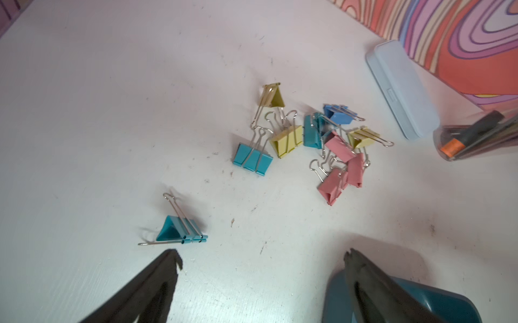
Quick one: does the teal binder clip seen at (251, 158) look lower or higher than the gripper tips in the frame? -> Higher
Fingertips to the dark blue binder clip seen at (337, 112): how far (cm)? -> ~28.9 centimetres
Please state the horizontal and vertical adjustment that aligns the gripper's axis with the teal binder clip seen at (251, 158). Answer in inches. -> 0.5 inches to the left, 1.1 inches down
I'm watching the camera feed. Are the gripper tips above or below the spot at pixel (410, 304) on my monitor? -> Above
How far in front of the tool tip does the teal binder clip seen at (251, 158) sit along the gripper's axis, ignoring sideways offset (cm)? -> ~17.0 centimetres
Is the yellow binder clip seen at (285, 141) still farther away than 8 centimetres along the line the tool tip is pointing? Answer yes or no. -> Yes
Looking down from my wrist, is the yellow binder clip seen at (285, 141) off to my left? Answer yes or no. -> No
